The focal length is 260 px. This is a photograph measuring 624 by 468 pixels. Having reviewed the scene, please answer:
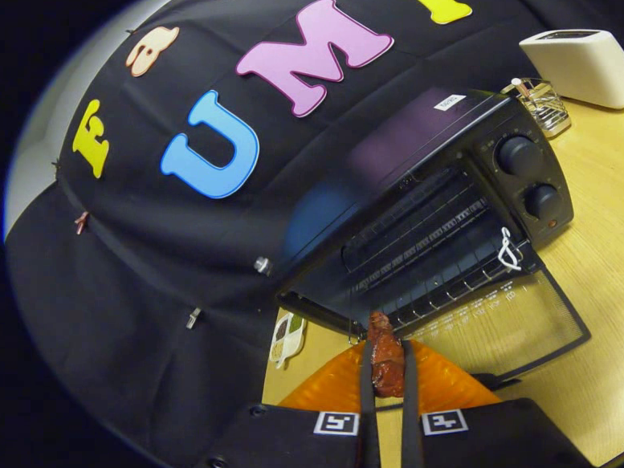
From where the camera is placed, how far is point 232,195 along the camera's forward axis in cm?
81.6

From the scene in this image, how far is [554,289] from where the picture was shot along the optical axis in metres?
0.176

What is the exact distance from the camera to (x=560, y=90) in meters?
0.258

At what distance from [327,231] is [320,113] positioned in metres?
0.559

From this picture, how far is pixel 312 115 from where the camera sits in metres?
0.663

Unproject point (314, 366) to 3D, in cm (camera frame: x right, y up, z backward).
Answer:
(-1.2, -29.1, -45.3)

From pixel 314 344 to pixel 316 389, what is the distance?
1.510ft

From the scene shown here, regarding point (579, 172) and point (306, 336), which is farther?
point (306, 336)

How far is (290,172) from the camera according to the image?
760mm

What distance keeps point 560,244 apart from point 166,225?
3.513 feet

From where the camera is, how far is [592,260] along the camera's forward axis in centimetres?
15.0

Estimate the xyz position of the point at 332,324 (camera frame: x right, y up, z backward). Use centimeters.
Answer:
(2.2, -13.5, -32.6)

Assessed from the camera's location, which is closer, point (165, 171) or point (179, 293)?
point (165, 171)

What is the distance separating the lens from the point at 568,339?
132mm

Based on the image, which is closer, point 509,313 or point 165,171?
point 509,313

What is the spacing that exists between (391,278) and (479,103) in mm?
289

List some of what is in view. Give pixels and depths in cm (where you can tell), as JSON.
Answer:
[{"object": "small patterned card", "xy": [287, 335], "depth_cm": 59.4}, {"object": "small clear wire holder", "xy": [544, 106]}, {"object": "white toaster", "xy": [582, 66]}, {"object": "wire rack", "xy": [426, 250]}, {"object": "black toaster oven", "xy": [426, 202]}, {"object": "orange mat", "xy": [442, 387], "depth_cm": 7.0}]

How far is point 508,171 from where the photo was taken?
0.154 meters
